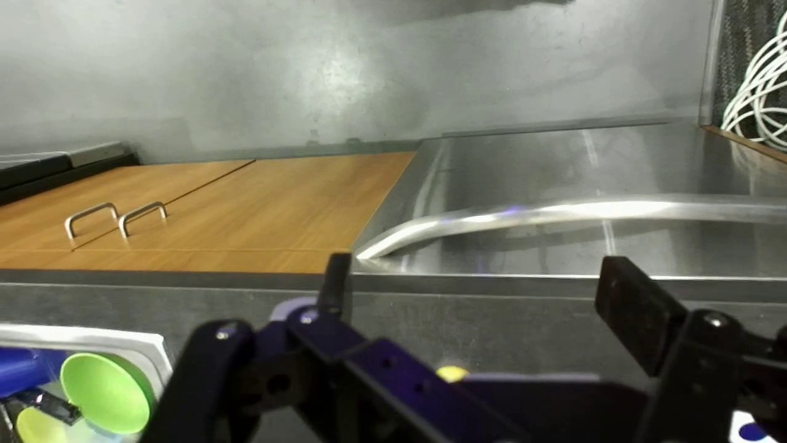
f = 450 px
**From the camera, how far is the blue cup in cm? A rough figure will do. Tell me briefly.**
From where the picture was taken, the blue cup is about 66 centimeters away.

